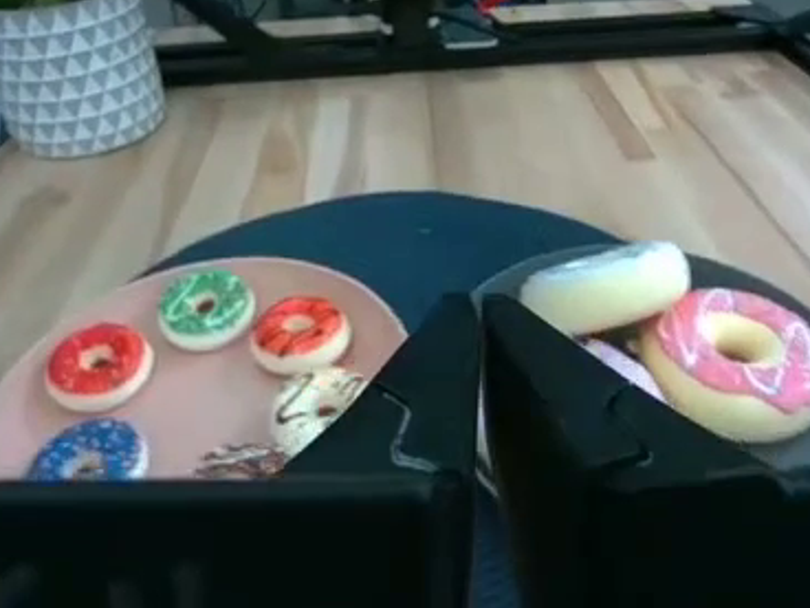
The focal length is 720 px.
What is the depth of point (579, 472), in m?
0.065
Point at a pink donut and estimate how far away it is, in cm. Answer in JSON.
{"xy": [740, 364], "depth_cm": 31.2}
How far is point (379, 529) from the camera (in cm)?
3.5
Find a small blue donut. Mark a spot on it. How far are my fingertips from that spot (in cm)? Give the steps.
Where the fingertips would meet: pixel (492, 336), depth ~ 10.9 cm
Small blue donut: pixel (95, 452), depth ~ 30.1 cm
Forward = object depth - fingertip depth = 30.1 - 10.9 = 19.2 cm
Right of the fingertips ~ -14.9 cm
Down from the fingertips ~ 8.2 cm
Distance = sqrt(forward**2 + right**2 + down**2) = sqrt(19.2**2 + (-14.9)**2 + 8.2**2) = 25.6 cm
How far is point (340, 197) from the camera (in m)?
0.509
